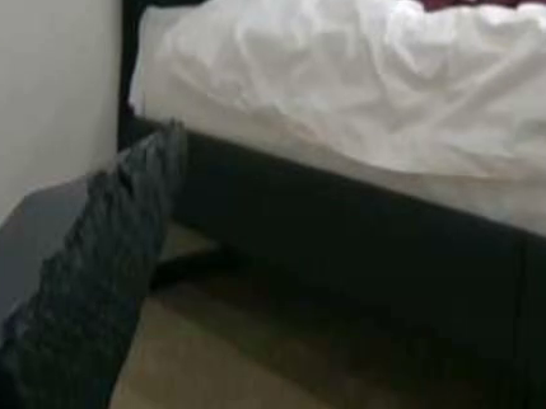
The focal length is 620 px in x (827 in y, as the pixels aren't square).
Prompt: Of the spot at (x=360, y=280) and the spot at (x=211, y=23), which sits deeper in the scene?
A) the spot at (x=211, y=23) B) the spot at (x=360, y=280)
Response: A) the spot at (x=211, y=23)

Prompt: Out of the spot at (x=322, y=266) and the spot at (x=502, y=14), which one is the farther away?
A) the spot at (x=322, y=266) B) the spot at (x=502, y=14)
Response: A) the spot at (x=322, y=266)

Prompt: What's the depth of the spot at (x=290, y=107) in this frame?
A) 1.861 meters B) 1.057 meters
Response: B) 1.057 meters

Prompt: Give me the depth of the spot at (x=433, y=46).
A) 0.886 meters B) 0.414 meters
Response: A) 0.886 meters

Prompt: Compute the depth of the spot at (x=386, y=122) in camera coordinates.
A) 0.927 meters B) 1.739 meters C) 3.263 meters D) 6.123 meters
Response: A) 0.927 meters

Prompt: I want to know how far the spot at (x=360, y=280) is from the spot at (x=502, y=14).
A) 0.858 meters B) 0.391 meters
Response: B) 0.391 meters

